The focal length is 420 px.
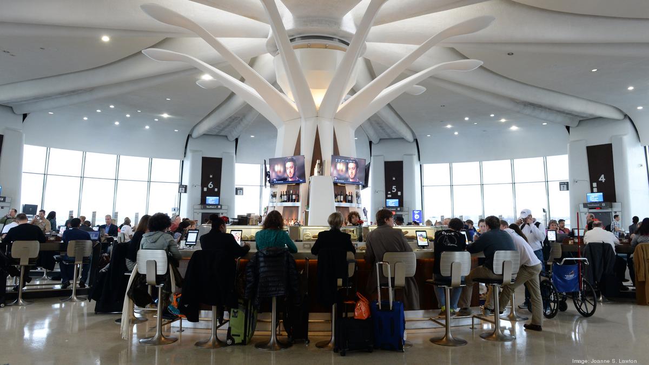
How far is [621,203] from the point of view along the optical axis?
1762 cm

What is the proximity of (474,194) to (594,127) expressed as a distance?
7.25 m

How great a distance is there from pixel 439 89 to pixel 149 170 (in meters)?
16.0

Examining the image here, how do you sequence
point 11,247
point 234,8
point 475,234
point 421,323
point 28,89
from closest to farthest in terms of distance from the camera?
point 421,323 → point 11,247 → point 234,8 → point 475,234 → point 28,89

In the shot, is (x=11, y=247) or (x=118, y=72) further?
(x=118, y=72)

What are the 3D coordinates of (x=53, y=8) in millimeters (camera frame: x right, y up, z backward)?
(-6247, 4011, -9680)

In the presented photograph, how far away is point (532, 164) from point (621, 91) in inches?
314

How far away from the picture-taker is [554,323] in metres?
5.93

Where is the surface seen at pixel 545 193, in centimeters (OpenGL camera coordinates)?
(1171, -60, -2228)

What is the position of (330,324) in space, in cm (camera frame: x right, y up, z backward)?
(7, -184, -546)

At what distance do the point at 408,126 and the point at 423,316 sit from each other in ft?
56.0

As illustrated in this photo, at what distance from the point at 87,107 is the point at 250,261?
16718mm

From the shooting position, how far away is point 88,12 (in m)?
9.84

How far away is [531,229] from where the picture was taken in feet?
25.8

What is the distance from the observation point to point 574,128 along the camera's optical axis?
63.5 feet

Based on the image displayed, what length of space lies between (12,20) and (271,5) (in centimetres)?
640

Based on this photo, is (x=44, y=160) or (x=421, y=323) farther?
(x=44, y=160)

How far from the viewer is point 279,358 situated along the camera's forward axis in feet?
14.1

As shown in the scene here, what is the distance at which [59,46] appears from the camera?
11.9 m

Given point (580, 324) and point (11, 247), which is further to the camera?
point (11, 247)

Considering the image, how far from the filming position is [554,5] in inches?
400

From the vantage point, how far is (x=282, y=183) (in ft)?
38.5

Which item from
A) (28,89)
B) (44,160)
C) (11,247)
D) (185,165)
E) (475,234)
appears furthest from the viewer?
(185,165)
